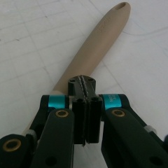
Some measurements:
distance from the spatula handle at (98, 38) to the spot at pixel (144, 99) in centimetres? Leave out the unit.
5.9

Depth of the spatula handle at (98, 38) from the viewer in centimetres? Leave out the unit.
12.0

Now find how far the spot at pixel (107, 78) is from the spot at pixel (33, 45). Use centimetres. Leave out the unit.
7.2

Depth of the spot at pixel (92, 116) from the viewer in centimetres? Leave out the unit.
7.6

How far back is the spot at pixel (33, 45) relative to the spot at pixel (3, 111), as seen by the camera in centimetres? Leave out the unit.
3.1

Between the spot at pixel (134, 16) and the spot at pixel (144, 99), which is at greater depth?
spot at pixel (134, 16)

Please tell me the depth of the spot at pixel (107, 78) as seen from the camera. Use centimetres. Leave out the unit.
12.8

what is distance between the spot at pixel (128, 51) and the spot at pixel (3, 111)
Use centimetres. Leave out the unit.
11.7

